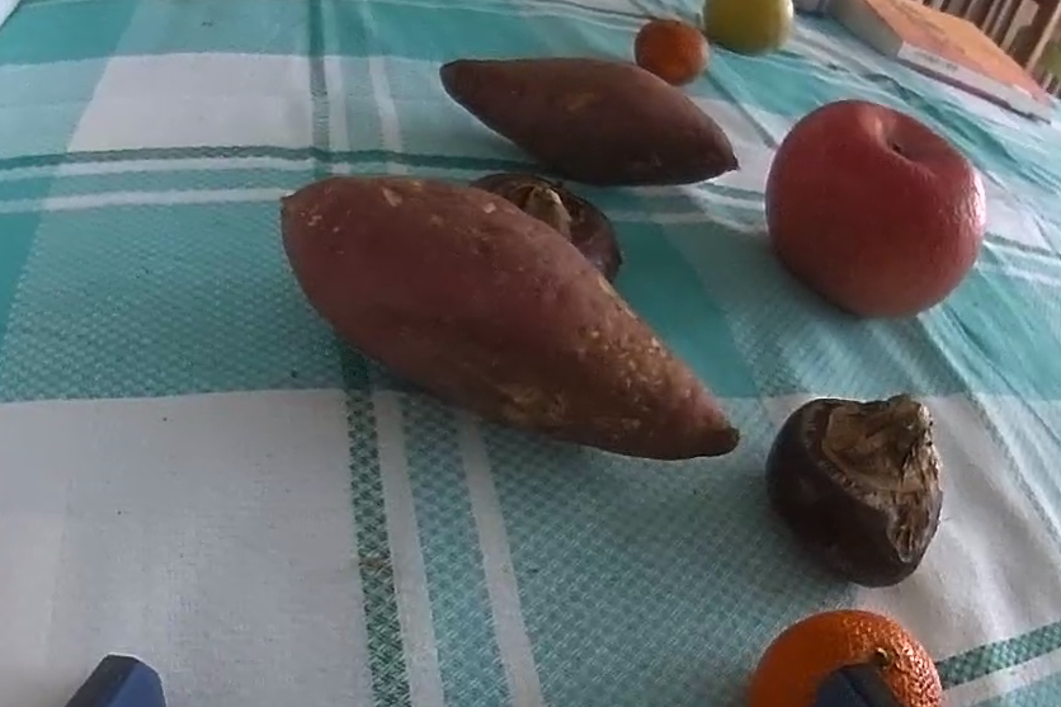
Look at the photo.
Q: Measuring x from the photo's centre, increasing to the left, is the yellow-green citrus's horizontal error negative or positive?
A: negative
Q: An arrow drawn on the photo from the yellow-green citrus to the orange-covered book points which way horizontally, right or left?
A: right
Q: If a point cloud filter discards everything beyond a cutoff distance, which of the orange-covered book or the red apple could survive while the other is cut?
A: the red apple
